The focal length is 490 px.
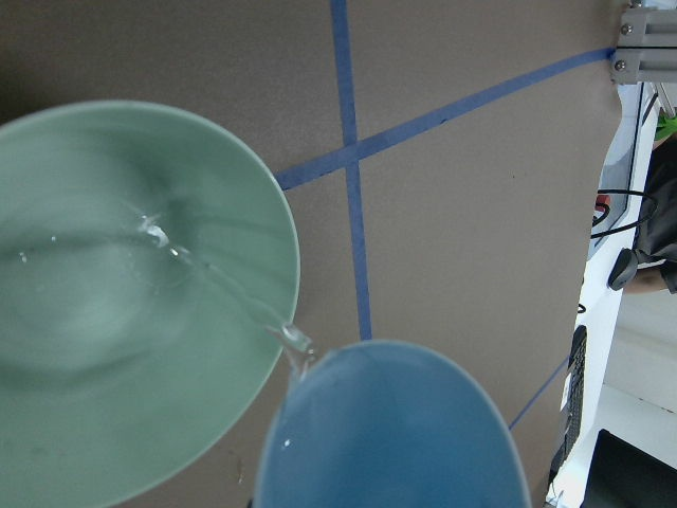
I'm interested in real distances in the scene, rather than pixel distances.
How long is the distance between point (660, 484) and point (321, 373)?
0.86 meters

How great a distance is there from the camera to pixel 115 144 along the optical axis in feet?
0.51

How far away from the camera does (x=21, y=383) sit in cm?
15.4

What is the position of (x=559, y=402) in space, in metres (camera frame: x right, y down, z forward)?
(0.313, 0.214, 0.692)

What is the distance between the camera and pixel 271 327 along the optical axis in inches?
7.16

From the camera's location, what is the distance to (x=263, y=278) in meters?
0.18

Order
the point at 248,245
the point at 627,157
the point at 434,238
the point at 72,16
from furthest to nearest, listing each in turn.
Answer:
the point at 627,157
the point at 434,238
the point at 248,245
the point at 72,16

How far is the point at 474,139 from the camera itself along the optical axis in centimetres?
32.9

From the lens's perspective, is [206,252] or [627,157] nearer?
[206,252]

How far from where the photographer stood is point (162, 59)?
0.17 meters

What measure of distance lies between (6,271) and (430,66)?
0.23 m

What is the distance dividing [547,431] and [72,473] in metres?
0.69

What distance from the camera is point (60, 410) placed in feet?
0.53

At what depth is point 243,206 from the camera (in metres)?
0.17

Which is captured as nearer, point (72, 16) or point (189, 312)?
point (72, 16)

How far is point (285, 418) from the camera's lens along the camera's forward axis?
0.599 feet

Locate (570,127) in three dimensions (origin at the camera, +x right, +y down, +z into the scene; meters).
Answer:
(0.211, -0.114, 0.444)

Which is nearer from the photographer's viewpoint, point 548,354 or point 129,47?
point 129,47

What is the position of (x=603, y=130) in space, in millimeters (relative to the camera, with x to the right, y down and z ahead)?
(276, -127, 508)

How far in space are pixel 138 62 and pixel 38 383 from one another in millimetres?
110

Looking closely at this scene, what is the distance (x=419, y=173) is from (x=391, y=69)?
67 mm

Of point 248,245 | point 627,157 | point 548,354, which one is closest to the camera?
point 248,245

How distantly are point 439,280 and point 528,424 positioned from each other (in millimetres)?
368
